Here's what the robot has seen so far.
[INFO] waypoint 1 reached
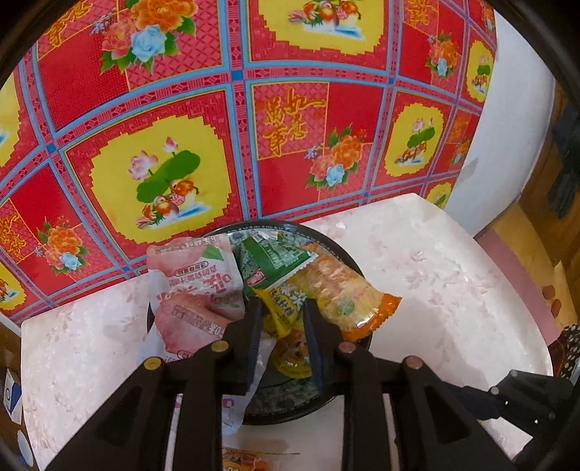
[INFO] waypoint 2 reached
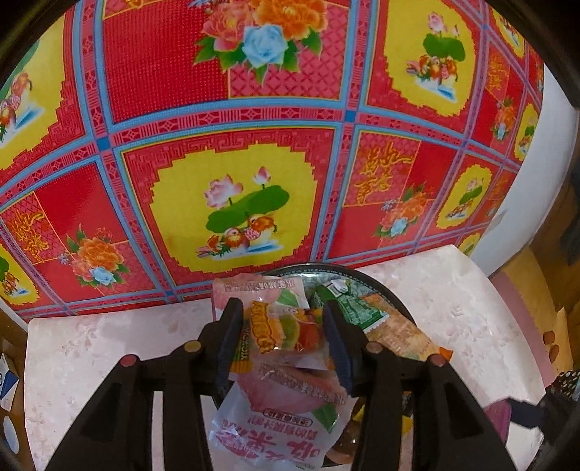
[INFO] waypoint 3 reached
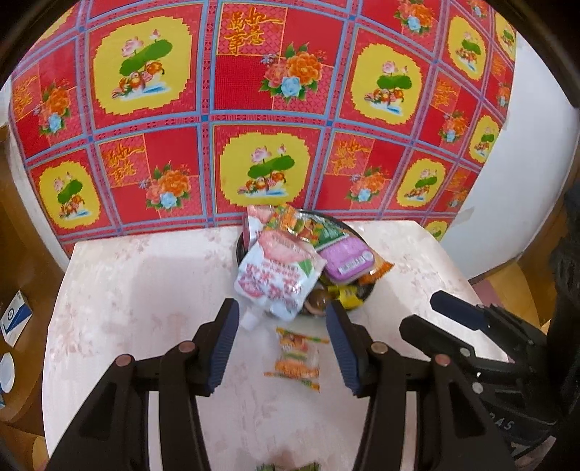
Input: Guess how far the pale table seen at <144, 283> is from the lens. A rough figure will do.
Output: Around 22 centimeters
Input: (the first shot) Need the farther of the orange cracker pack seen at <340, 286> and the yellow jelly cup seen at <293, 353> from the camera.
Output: The orange cracker pack
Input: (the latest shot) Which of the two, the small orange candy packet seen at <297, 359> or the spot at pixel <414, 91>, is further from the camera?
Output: The spot at pixel <414, 91>
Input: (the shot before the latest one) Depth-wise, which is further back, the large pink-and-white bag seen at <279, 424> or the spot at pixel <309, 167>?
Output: The spot at pixel <309, 167>
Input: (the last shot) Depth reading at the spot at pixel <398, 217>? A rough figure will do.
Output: Around 40 centimeters
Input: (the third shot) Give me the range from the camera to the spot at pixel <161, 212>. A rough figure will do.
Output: Around 28 centimeters
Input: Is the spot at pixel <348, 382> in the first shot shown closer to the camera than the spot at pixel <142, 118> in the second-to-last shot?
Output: Yes
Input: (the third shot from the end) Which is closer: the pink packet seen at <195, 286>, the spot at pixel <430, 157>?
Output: The pink packet seen at <195, 286>
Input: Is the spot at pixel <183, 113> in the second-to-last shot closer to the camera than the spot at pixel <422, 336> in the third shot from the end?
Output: Yes
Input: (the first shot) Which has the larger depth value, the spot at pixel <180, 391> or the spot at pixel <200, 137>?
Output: The spot at pixel <200, 137>
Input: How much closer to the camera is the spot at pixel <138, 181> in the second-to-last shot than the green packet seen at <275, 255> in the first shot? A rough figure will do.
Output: 5 centimeters
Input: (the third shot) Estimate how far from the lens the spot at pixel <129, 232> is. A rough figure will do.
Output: Around 28 centimeters
